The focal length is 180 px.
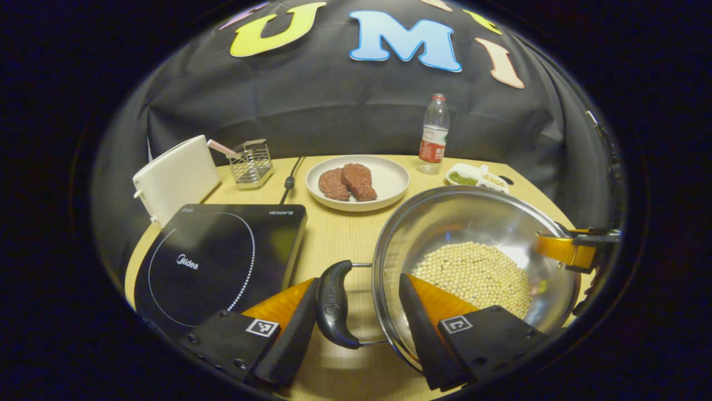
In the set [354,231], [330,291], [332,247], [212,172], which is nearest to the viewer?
[330,291]

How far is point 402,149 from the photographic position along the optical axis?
0.542 metres

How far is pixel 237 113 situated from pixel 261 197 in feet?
1.166

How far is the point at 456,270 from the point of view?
0.621ft

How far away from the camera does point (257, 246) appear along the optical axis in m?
0.169

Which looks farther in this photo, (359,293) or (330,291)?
(359,293)

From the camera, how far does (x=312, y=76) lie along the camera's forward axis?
1.215 feet

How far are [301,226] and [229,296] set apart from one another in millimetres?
127

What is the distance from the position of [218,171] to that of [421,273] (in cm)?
67.6

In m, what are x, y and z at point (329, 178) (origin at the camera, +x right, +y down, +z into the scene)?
(-0.058, -0.060, 0.369)

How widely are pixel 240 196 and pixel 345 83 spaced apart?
1.461 ft

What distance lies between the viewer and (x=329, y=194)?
32.1 centimetres

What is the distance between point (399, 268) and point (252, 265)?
15.6 centimetres

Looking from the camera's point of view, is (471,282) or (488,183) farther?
(488,183)

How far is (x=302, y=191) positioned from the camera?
363 millimetres

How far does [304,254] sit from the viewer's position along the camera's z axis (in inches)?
9.00

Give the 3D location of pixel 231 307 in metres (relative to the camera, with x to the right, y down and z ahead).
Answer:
(-0.113, 0.107, 0.103)

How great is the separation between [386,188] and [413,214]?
0.166m

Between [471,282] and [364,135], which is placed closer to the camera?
[471,282]

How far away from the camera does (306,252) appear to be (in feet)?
0.762

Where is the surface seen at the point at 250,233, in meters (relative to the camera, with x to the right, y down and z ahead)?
(-0.128, 0.041, 0.184)

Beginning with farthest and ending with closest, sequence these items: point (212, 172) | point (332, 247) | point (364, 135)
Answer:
1. point (364, 135)
2. point (212, 172)
3. point (332, 247)

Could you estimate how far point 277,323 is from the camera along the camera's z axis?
0.071 metres
